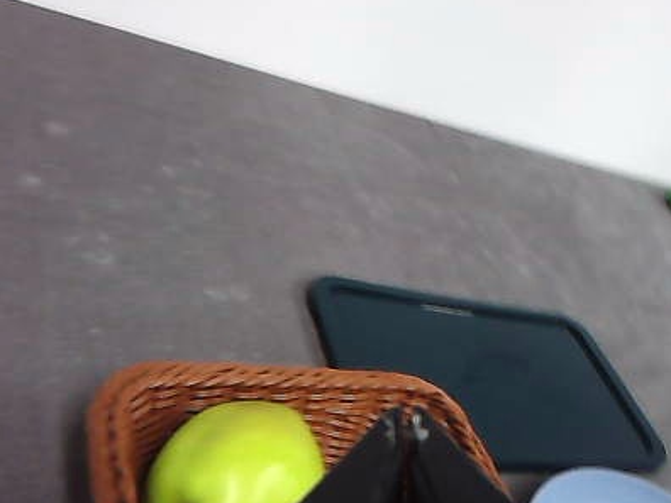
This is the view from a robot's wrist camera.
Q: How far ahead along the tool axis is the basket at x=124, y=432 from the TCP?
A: 15.3 cm
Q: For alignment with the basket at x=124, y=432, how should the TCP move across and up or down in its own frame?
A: 11.3 cm to the left, 9.5 cm down
